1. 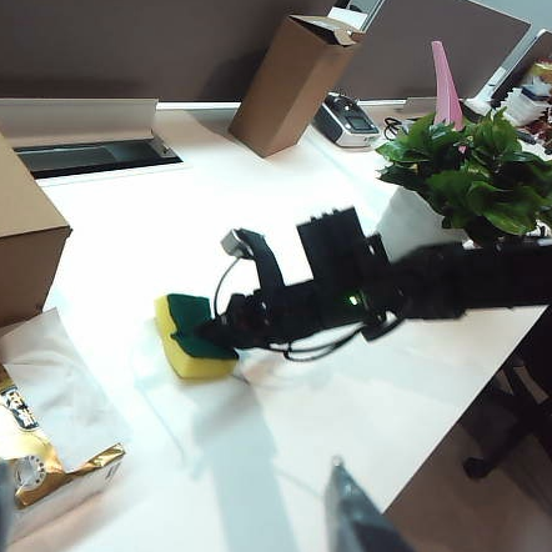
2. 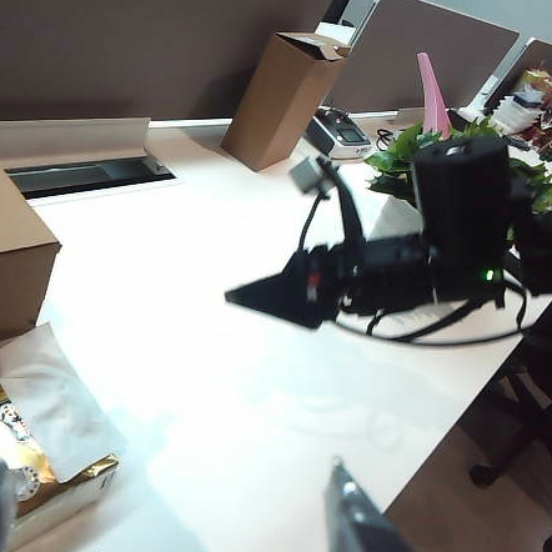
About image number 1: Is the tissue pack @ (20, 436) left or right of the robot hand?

Left, that's it.

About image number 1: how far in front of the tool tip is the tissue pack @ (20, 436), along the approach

The tissue pack @ (20, 436): 230 millimetres.

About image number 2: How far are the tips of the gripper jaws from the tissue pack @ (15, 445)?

The fingertips are 370 millimetres from the tissue pack @ (15, 445).

